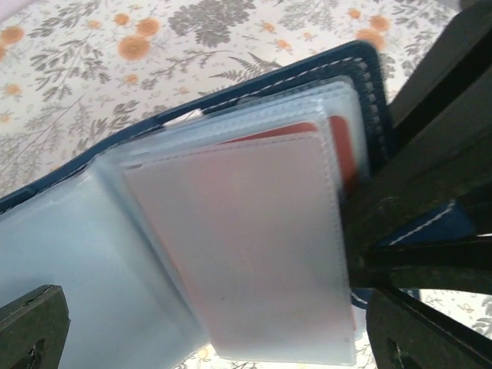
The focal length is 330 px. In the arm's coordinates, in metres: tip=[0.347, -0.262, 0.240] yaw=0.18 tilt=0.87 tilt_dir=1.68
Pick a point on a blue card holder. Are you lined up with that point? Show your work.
Blue card holder: at (350, 61)
Where the gripper would land if it went straight down: (214, 308)
Gap right in the picture ≈ 0.028 m
Gap up in the picture ≈ 0.048 m
Picture right, in the arm's axes = (cos(yaw), sin(yaw)) = (cos(0.18), sin(0.18)) = (0.984, 0.179)
Picture up, in the arm's axes = (-sin(yaw), cos(yaw)) = (-0.179, 0.984)
Move = gap right * picture right + gap up * picture up = 0.028 * (0.984, 0.179) + 0.048 * (-0.179, 0.984) = (0.019, 0.052) m
Goal = tip + move = (0.347, -0.262) + (0.019, 0.052) = (0.366, -0.210) m
Distance to move = sqrt(0.019^2 + 0.052^2) = 0.055 m
Lined up (within 0.02 m)? 0.055 >= 0.02, so no
